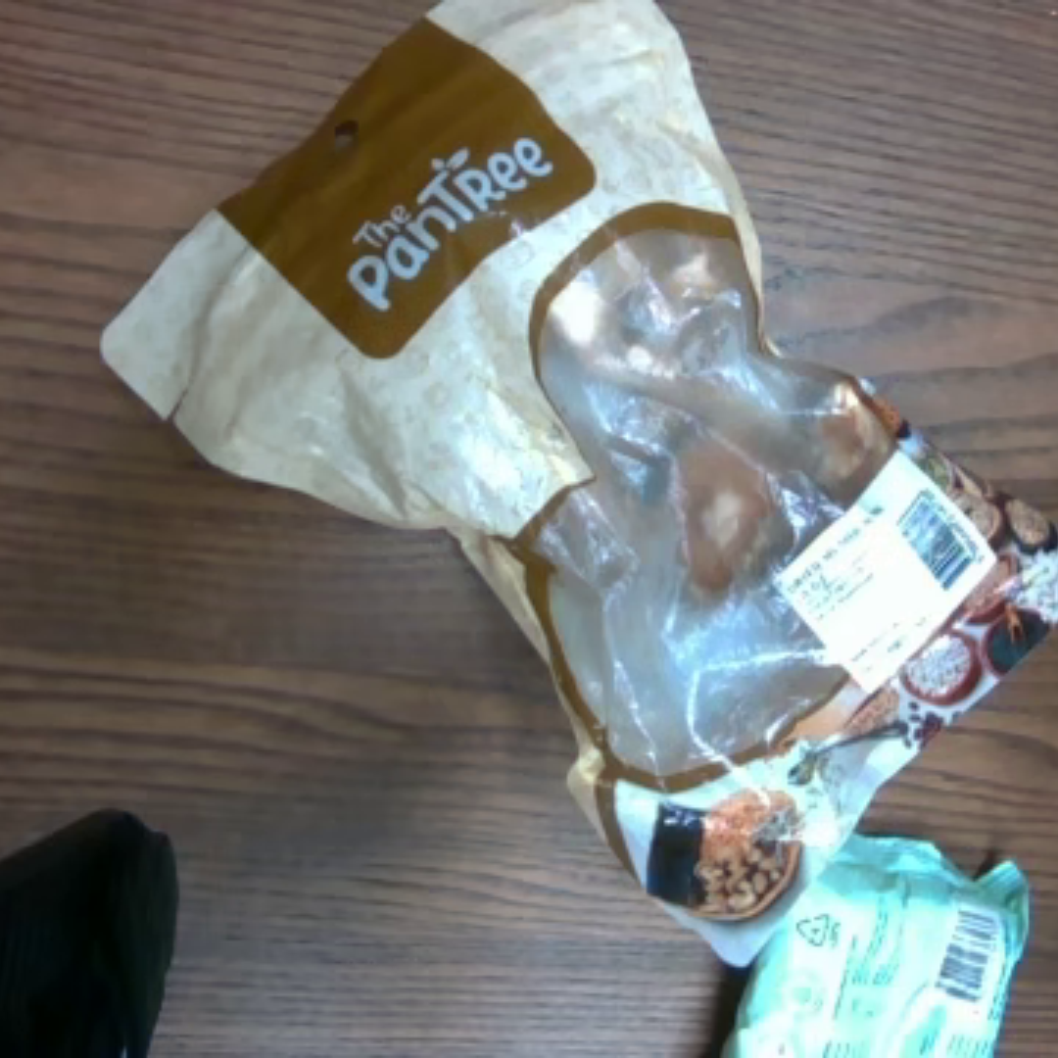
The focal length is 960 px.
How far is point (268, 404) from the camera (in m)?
0.207
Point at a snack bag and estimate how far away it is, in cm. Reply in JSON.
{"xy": [436, 336], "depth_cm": 20.0}
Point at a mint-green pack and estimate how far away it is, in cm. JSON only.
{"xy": [894, 950], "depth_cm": 25.9}
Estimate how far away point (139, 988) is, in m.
0.094
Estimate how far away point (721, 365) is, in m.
0.236
